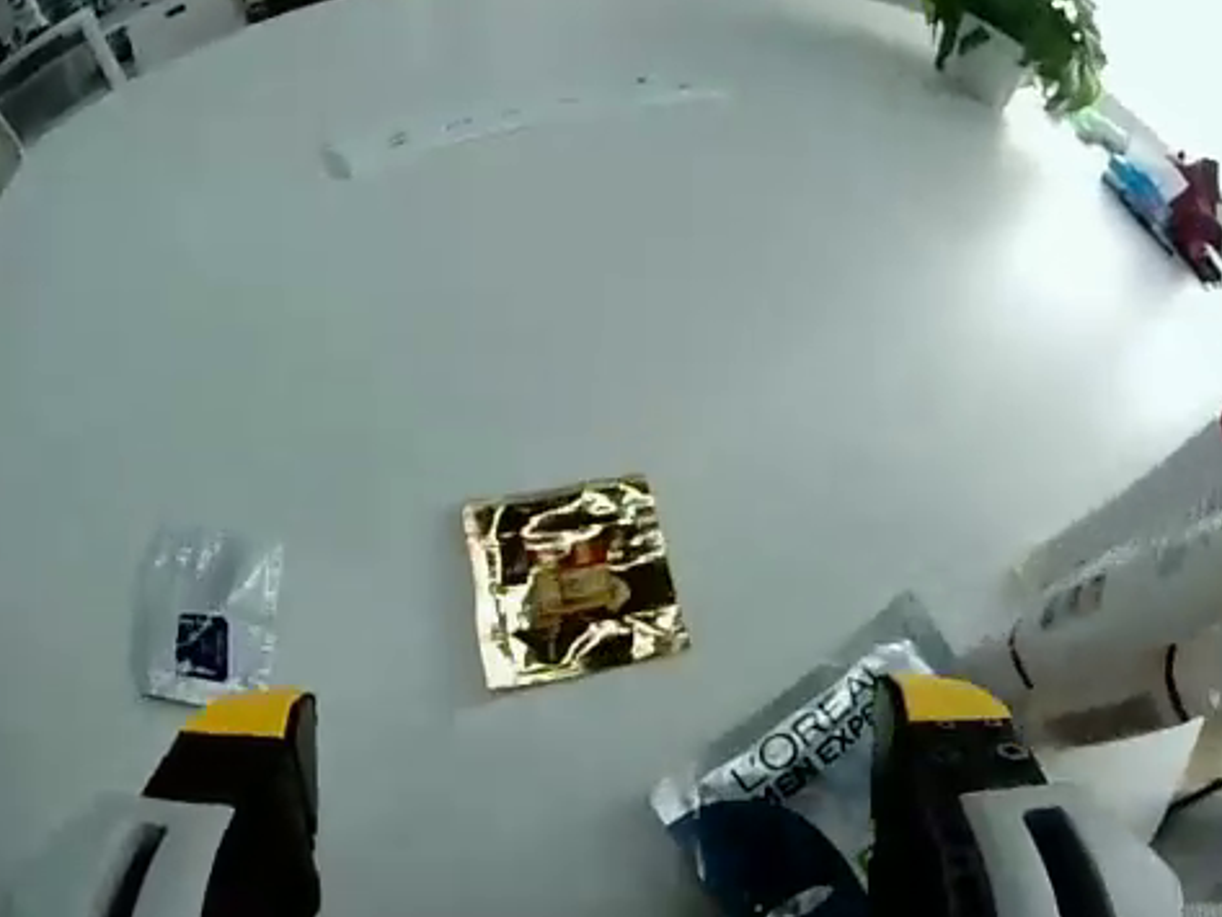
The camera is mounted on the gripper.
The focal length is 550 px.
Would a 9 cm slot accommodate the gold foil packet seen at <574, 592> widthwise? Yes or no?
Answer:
Yes.
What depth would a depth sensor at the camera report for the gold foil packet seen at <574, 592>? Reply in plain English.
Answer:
About 16.7 cm from the camera.
